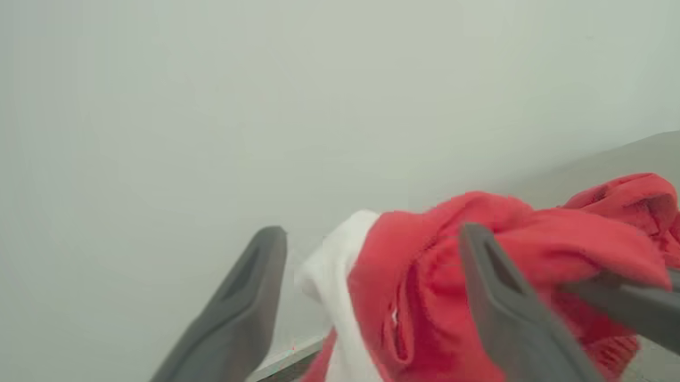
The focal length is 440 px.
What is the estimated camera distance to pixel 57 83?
43.0 centimetres

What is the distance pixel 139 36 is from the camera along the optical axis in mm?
453

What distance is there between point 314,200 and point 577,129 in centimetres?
79.0

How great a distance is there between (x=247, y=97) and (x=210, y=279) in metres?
0.26

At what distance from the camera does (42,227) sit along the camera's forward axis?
47.7 centimetres

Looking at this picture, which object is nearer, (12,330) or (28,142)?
(28,142)

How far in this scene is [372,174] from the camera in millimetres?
725

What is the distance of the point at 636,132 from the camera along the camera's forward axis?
4.391 ft

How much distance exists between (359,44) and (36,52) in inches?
14.51

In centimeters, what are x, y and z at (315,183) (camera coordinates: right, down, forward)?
(-3.6, -1.0, 66.2)

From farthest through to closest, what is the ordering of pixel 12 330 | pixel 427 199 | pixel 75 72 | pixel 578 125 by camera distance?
pixel 578 125
pixel 427 199
pixel 12 330
pixel 75 72

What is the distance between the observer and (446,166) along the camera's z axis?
0.82m

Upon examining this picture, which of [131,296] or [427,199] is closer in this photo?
[131,296]

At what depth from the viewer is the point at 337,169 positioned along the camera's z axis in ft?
2.22

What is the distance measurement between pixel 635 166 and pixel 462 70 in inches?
17.64

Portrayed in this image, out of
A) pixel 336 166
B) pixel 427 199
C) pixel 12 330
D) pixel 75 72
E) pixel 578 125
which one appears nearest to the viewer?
pixel 75 72

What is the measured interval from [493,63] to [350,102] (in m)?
0.32

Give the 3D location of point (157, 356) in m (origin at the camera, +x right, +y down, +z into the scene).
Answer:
(-0.251, 0.229, 0.631)

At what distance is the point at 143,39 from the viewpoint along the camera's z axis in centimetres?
45.6

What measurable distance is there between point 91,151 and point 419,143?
49.1cm

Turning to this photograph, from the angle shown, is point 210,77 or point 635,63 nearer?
point 210,77

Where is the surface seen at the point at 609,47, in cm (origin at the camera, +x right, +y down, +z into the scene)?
(66.2, -35.3, 100.2)

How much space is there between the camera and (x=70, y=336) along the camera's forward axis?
546mm
